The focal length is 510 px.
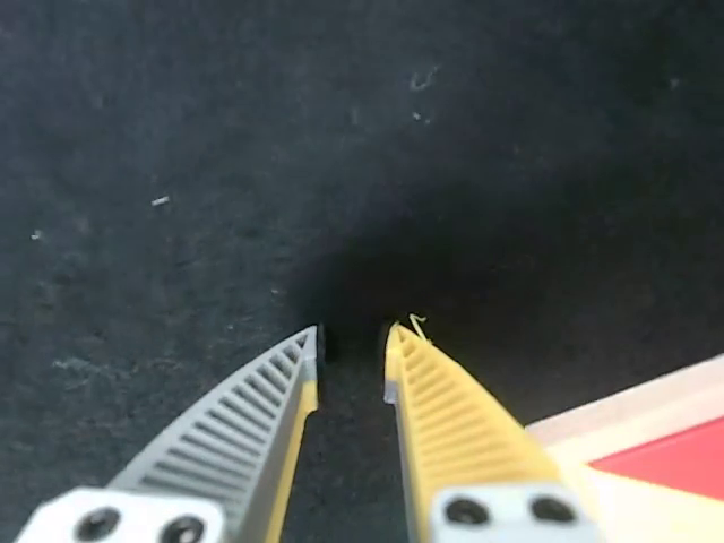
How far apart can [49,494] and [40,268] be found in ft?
0.247

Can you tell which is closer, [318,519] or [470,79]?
[470,79]

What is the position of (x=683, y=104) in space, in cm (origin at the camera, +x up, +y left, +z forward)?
(3.0, -6.2, 9.5)

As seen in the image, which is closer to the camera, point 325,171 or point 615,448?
point 325,171

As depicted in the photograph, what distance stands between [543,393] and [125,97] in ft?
0.377

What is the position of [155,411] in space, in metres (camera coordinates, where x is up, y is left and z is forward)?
(-0.037, 0.049, 0.131)

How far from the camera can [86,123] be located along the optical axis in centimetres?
9.7

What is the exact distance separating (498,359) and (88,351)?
0.319ft

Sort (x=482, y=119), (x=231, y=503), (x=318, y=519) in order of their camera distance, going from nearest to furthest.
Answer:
(x=231, y=503), (x=482, y=119), (x=318, y=519)

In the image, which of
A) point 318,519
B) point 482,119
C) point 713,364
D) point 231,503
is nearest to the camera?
point 231,503

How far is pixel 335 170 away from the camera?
101 millimetres

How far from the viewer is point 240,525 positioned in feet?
0.235

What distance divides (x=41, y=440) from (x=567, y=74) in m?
0.150

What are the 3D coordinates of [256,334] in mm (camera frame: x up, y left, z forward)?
(-16, 22, 120)

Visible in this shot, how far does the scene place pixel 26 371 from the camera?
0.124 meters

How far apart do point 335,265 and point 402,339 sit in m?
0.023

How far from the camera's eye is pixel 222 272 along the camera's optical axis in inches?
4.42

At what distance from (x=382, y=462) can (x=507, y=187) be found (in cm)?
8.3

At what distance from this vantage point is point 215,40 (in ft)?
0.296

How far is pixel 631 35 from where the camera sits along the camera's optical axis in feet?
0.295

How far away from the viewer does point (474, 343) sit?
0.399ft

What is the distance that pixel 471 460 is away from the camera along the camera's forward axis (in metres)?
0.084
